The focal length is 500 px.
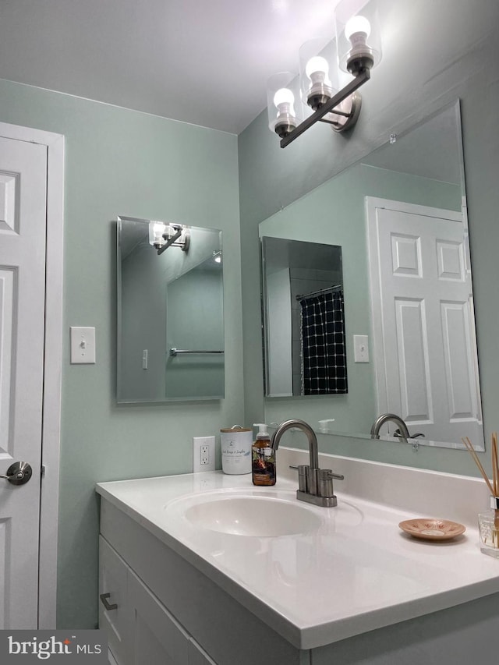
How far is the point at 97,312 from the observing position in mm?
1774

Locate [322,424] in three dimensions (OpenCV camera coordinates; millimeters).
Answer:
(228, 288, 1557)

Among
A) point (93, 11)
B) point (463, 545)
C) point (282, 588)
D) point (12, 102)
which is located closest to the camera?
point (282, 588)

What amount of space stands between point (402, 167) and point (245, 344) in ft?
3.21

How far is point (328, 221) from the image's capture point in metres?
1.57

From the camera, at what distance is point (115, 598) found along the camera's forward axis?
4.81ft

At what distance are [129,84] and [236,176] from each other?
56 centimetres

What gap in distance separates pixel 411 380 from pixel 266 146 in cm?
115

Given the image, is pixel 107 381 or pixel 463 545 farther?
pixel 107 381

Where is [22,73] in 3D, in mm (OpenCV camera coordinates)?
(-770, -876, 1682)

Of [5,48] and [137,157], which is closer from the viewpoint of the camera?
[5,48]

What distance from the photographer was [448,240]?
1129 mm

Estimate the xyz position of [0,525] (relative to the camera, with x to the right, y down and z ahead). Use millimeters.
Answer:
(-785, 609, 1564)

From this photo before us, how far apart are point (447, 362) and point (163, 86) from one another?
1.38 metres

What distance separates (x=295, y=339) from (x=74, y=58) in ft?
3.86

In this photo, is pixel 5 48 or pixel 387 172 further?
pixel 5 48

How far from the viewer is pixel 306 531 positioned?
1.25 meters

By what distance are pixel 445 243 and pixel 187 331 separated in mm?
1051

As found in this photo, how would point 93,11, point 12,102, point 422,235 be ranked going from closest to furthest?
point 422,235
point 93,11
point 12,102

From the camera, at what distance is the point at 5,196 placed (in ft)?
5.47

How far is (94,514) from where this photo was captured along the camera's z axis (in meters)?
1.70

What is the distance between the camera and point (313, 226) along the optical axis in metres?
1.64

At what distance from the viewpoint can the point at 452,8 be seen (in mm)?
1120
